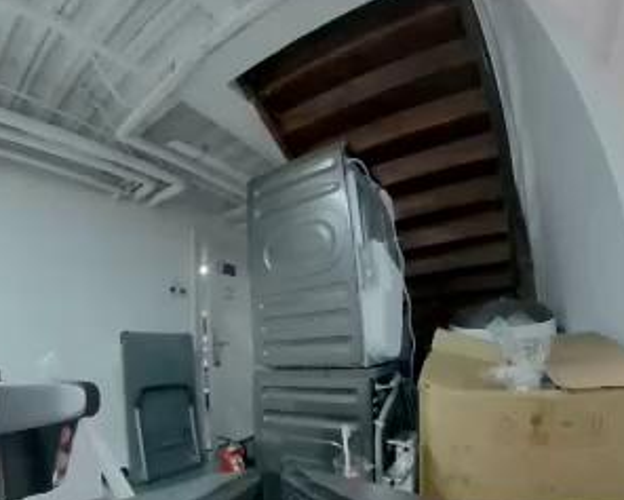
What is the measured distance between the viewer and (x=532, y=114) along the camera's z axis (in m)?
1.35

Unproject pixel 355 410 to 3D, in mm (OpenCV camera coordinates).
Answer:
(155, 535, 984)

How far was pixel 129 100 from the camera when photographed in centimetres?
194.9

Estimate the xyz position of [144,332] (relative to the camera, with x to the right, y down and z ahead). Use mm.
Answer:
(-1340, 629, 2274)

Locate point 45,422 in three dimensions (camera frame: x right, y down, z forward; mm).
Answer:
(-160, 98, 134)

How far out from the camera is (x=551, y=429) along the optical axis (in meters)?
0.49

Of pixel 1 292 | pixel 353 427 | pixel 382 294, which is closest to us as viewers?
pixel 353 427

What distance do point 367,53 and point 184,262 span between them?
7.373 feet

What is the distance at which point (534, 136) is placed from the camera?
141.8 centimetres

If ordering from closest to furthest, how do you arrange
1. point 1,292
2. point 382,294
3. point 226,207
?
1. point 382,294
2. point 1,292
3. point 226,207

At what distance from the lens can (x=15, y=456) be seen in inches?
5.20

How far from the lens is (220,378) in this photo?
2787mm

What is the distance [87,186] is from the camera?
2.20 metres

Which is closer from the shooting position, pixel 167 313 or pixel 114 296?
pixel 114 296

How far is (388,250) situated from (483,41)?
1.26 m

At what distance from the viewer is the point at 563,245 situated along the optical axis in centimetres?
134.0

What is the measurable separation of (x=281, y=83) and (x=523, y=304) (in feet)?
5.77

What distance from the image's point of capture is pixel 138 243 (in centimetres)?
246.9

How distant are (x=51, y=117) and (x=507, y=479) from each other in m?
3.09

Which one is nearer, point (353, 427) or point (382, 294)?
point (353, 427)

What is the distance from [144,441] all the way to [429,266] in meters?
2.55

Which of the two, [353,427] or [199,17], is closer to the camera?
[353,427]

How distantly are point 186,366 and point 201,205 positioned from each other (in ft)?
5.37
